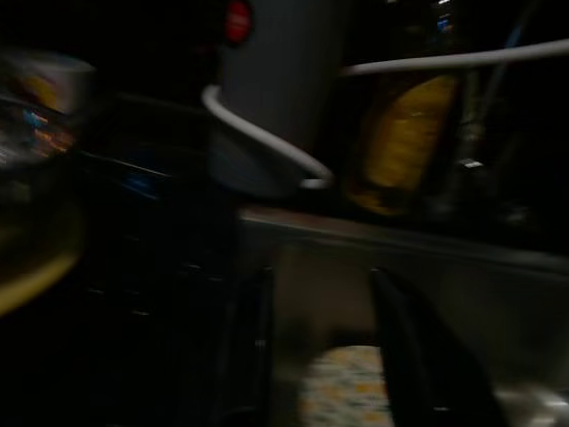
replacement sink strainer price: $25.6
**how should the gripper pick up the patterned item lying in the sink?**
grip it gently by its edges

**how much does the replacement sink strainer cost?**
$25.6

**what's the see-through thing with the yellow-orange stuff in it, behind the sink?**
it looks like a clear bottle of yellow-orange liquid, maybe dish soap.

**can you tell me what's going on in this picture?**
it's a dark, blurry view of a metal sink with a patterned item in it, dark gripper fingers reaching in, and a grey container and a bottle of yellow-orange liquid behind.

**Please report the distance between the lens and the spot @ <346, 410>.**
About 402 mm.

